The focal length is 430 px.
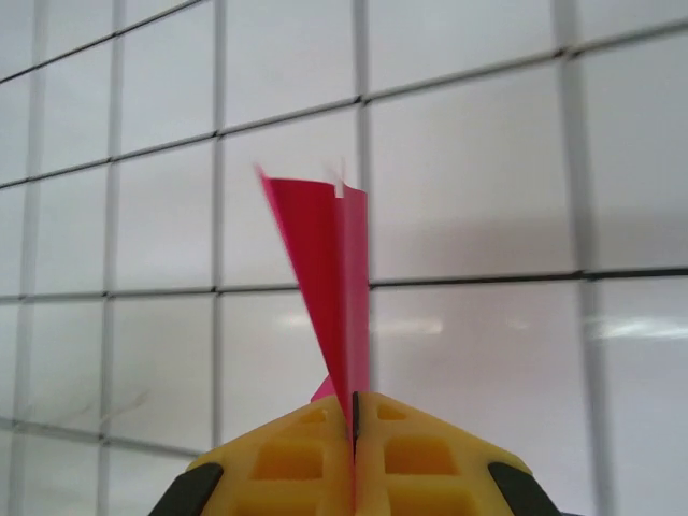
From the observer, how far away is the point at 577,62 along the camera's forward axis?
187 mm

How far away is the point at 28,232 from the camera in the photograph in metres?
0.348

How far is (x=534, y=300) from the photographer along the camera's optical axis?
0.187 metres

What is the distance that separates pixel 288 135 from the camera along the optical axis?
0.812 ft

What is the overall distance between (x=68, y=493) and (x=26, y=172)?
259 millimetres

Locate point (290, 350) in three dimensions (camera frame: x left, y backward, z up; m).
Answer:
(0.029, -0.236, -0.049)

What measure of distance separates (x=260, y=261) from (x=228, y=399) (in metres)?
0.084

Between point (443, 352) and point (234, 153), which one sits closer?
point (443, 352)

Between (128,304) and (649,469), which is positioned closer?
(649,469)

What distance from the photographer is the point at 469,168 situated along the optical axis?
0.203 metres

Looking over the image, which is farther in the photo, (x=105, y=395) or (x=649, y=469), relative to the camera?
(x=105, y=395)

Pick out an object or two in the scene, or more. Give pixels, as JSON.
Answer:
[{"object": "folded plane", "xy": [328, 270]}]

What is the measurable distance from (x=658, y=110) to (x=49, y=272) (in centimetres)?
40.0

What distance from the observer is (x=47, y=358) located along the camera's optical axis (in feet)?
1.064

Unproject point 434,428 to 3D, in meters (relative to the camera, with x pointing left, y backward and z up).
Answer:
(-0.016, -0.073, -0.029)

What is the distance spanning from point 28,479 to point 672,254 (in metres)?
0.438

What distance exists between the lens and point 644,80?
176 mm

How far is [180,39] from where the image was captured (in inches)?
11.45
